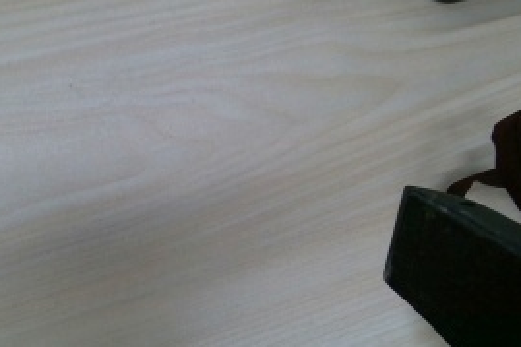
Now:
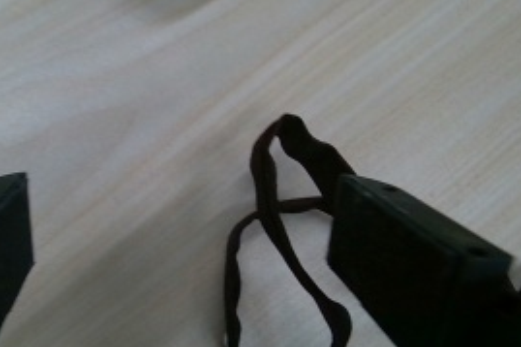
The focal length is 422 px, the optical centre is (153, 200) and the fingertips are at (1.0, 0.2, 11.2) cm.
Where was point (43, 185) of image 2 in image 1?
[323, 113]
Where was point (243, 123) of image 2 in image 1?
[471, 116]
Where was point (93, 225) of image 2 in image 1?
[354, 151]
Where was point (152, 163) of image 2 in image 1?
[403, 122]
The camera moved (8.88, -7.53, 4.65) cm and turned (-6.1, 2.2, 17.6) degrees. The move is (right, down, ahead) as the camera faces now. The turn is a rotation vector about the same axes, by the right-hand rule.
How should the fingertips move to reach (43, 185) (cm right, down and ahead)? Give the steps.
Match in image 1: (323, 113)
Lens distortion: small
Without the rotation = (323, 113) rotated by (6.1, -2.2, -17.6) degrees = (268, 21)
Disparity in x = 268 - 43 = 225 px
Pixels from centre = 268 - 153 = 115 px
Depth = (focal length * move right - pixels from centre * move ahead) / disparity = (422 * 8.88 - 115 * 4.65) / 225 = (3747.36 - 534.75) / 225 = 3212.61 / 225 = 14.3 cm
Right of the camera = (x - centre x) * depth / focal length = (43 - 153) * 14.3 / 422 = -3.7 cm
Down from the camera = (y - centre y) * depth / focal length = (185 - 200) * 14.3 / 422 = -0.5 cm
Offset = (right, down, depth) - fingertips = (-3.7, -0.5, 14.3) - (1.0, 0.2, 11.2) = (-4.7, -0.7, 3.1) cm
Would closing now pinch that exact spot? no
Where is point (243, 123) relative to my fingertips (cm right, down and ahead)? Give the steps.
Match in image 1: (471, 116)
Lens distortion: small
Without the rotation = (471, 116) rotated by (6.1, -2.2, -17.6) degrees = (411, -21)
Disparity in x = 411 - 243 = 168 px
Pixels from centre = 411 - 153 = 258 px
Depth = (focal length * move right - pixels from centre * move ahead) / disparity = (422 * 8.88 - 258 * 4.65) / 168 = (3747.36 - 1199.7) / 168 = 2547.66 / 168 = 15.2 cm
Right of the camera = (x - centre x) * depth / focal length = (243 - 153) * 15.2 / 422 = 3.2 cm
Down from the camera = (y - centre y) * depth / focal length = (123 - 200) * 15.2 / 422 = -2.8 cm
Offset = (right, down, depth) - fingertips = (3.2, -2.8, 15.2) - (1.0, 0.2, 11.2) = (2.2, -3.0, 4.0) cm
Would closing now pinch that exact spot? no
